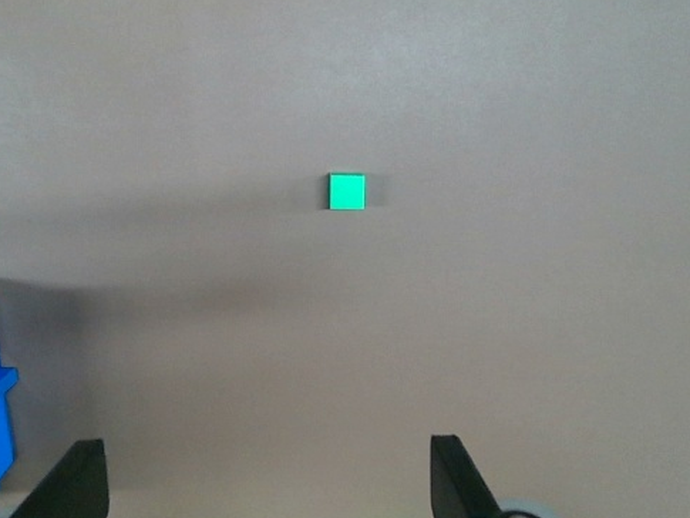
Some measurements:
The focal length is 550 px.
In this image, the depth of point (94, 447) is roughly 13.7 cm.
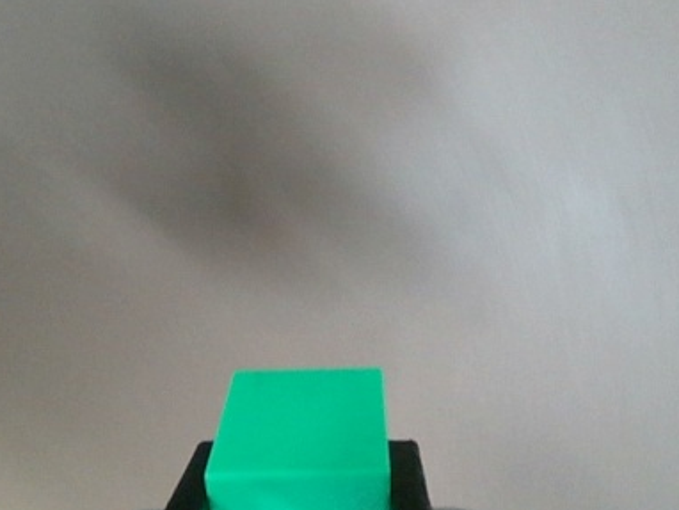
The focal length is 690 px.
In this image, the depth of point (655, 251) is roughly 28.6 cm.
